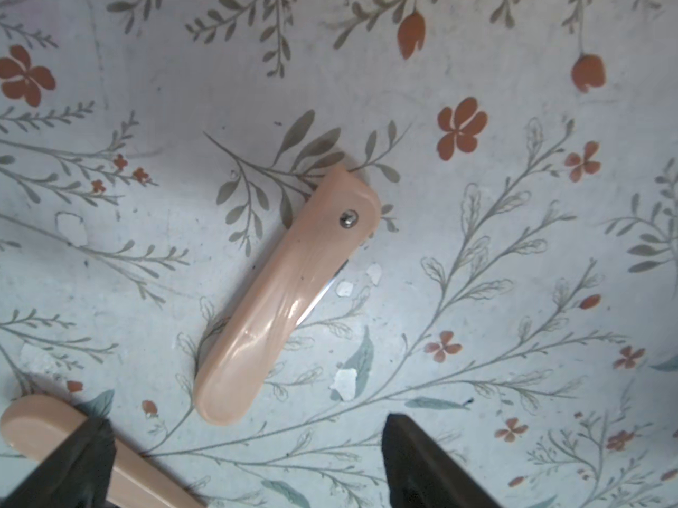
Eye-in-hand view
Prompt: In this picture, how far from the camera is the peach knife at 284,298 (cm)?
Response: Close to 12.0 centimeters.

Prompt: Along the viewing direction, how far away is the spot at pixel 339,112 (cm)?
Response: The spot at pixel 339,112 sits about 10.6 centimeters away.

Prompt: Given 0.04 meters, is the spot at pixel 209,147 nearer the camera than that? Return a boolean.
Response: false

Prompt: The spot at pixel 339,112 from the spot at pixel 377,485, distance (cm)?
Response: It's about 16.0 centimeters.

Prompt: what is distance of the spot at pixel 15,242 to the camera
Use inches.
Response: Its depth is about 3.7 inches.

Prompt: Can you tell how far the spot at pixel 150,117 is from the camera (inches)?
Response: I'd estimate 3.6 inches.

